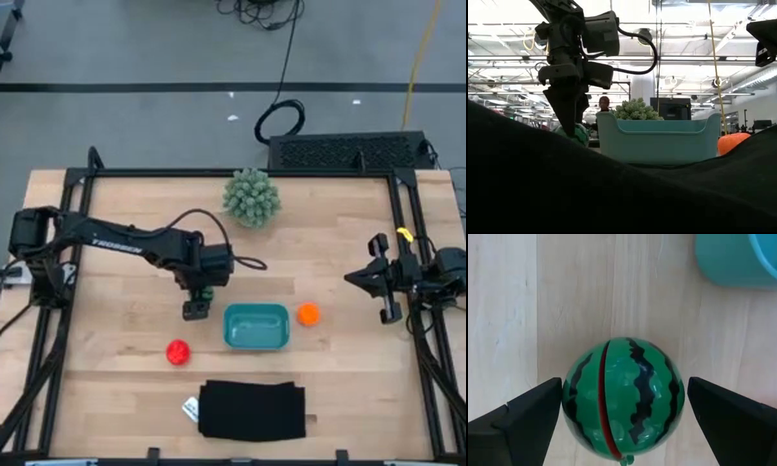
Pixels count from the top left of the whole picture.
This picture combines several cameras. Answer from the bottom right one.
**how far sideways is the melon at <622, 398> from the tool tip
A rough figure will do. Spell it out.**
Left four millimetres.

